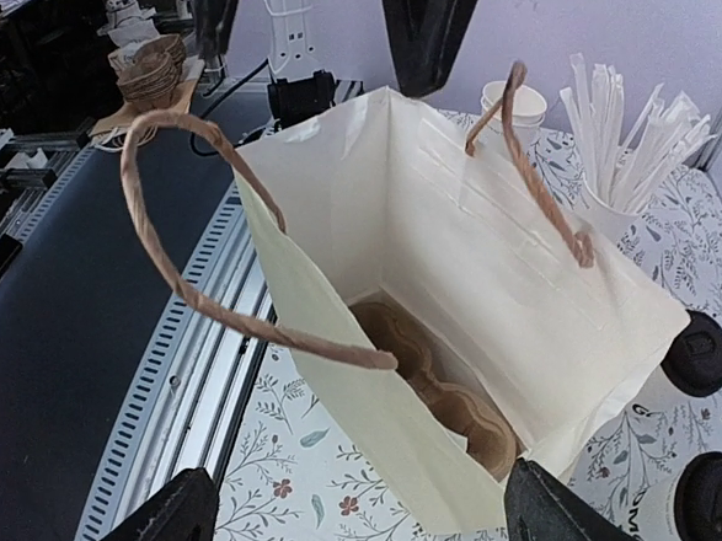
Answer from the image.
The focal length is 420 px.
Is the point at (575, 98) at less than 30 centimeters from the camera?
nope
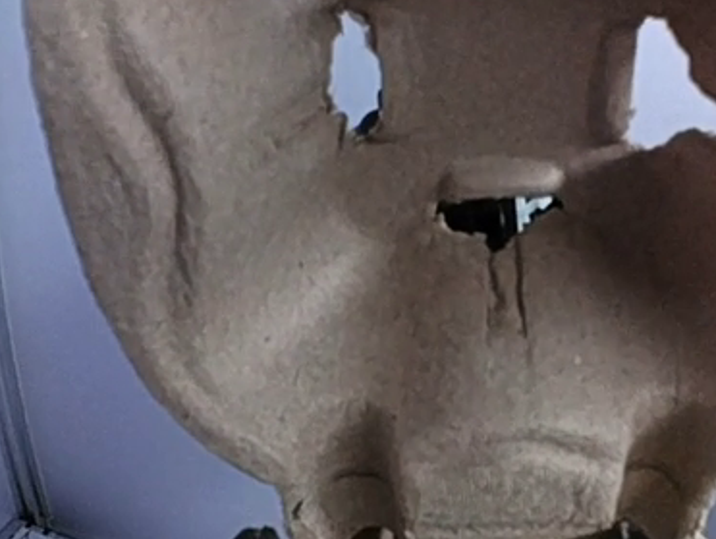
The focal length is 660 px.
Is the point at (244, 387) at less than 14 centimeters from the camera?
yep
